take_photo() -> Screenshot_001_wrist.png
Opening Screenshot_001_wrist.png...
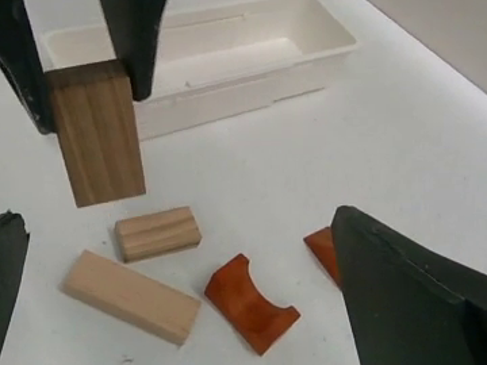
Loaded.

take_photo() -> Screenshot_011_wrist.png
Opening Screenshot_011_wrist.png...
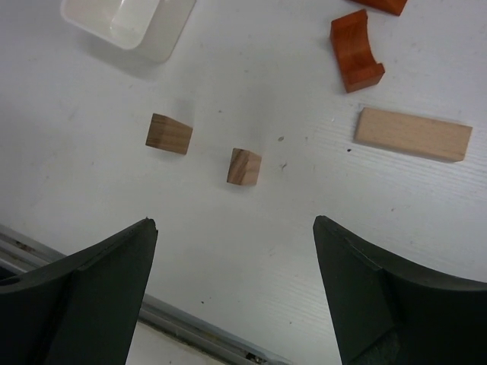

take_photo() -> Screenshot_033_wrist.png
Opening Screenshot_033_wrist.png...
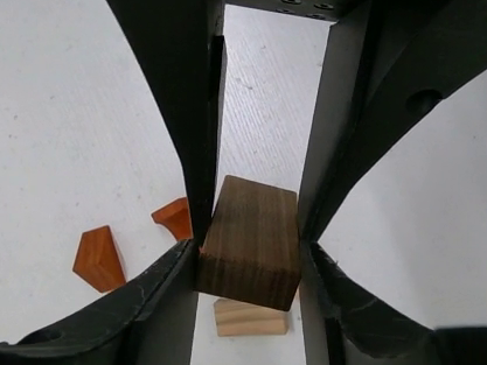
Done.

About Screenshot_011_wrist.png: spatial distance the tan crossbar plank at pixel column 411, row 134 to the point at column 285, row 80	13 centimeters
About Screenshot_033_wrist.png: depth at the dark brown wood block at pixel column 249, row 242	14 centimeters
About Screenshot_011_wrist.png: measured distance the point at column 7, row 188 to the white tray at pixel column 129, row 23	26 centimeters
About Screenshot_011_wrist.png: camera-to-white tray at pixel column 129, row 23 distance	33 centimeters
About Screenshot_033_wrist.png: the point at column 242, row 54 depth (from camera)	38 centimeters
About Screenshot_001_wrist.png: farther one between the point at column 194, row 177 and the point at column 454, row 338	The point at column 194, row 177
